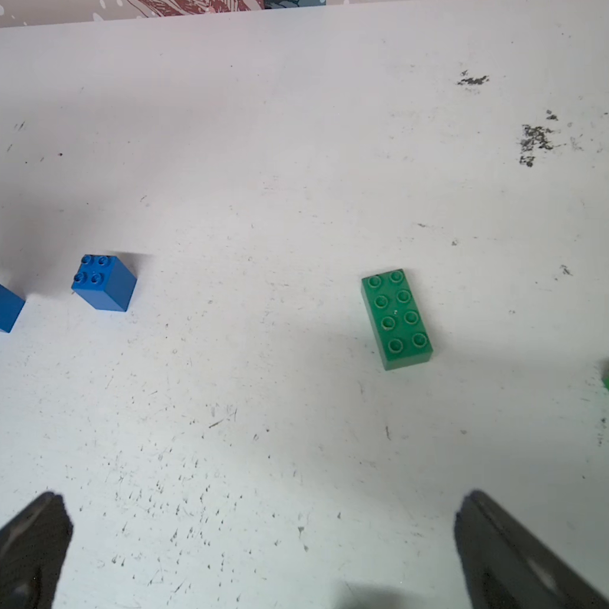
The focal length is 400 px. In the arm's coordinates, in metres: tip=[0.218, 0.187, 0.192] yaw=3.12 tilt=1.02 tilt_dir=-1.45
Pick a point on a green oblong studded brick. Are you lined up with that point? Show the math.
Green oblong studded brick: at (395, 320)
Where the gripper would land if it went straight down: (329, 531)
Gap right in the picture ≈ 0.056 m
Gap up in the picture ≈ 0.120 m
Picture right, in the arm's axes = (cos(yaw), sin(yaw)) = (cos(3.12), sin(3.12)) = (-1.000, 0.022)
Picture up, in the arm's axes = (-sin(yaw), cos(yaw)) = (-0.022, -1.000)
Move = gap right × picture right + gap up × picture up = 0.056 × (-1.000, 0.022) + 0.120 × (-0.022, -1.000) = (-0.059, -0.119) m
Goal = tip + move = (0.218, 0.187) + (-0.059, -0.119) = (0.159, 0.068) m
Distance to move = √((-0.059)² + (-0.119)²) = 0.133 m
Lined up (within 0.02 m)? 0.133 ≥ 0.02, so no
